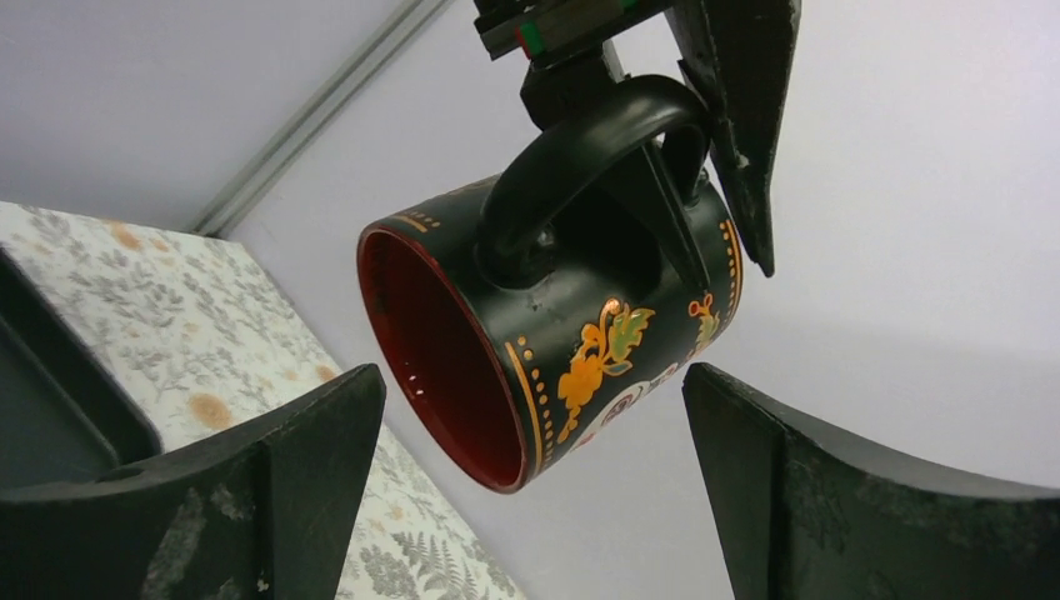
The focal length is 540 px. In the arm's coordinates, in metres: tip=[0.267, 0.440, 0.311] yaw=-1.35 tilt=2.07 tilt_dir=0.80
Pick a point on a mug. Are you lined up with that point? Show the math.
Mug: at (550, 280)
Where the gripper would land if it went straight down: (532, 372)
Offset right in the picture ≈ -0.014 m (measured parallel to the ground, though from here the point appears right of the landing spot)
Offset up in the picture ≈ 0.008 m
Picture right, in the arm's axes = (cos(yaw), sin(yaw)) = (cos(-1.35), sin(-1.35)) = (0.219, -0.976)
Picture up, in the arm's axes = (-sin(yaw), cos(yaw)) = (0.976, 0.219)
Move = offset right × picture right + offset up × picture up = -0.014 × (0.219, -0.976) + 0.008 × (0.976, 0.219) = (0.005, 0.015) m
New position = tip + move = (0.267, 0.440) + (0.005, 0.015) = (0.272, 0.455) m
Length of the move = √(0.005² + 0.015²) = 0.016 m
Lined up (within 0.02 m)? 0.016 < 0.02, so yes
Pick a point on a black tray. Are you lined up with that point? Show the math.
Black tray: at (75, 428)
Where the gripper would land if it went straight down: (532, 372)
Offset right in the picture ≈ -0.158 m
Offset up in the picture ≈ 0.201 m (measured parallel to the ground, though from here the point appears below the landing spot)
Picture right, in the arm's axes = (cos(yaw), sin(yaw)) = (cos(-1.35), sin(-1.35)) = (0.219, -0.976)
Picture up, in the arm's axes = (-sin(yaw), cos(yaw)) = (0.976, 0.219)
Move = offset right × picture right + offset up × picture up = -0.158 × (0.219, -0.976) + 0.201 × (0.976, 0.219) = (0.162, 0.198) m
New position = tip + move = (0.267, 0.440) + (0.162, 0.198) = (0.429, 0.638) m
Length of the move = √(0.162² + 0.198²) = 0.256 m
Lined up (within 0.02 m)? 0.256 ≥ 0.02, so no
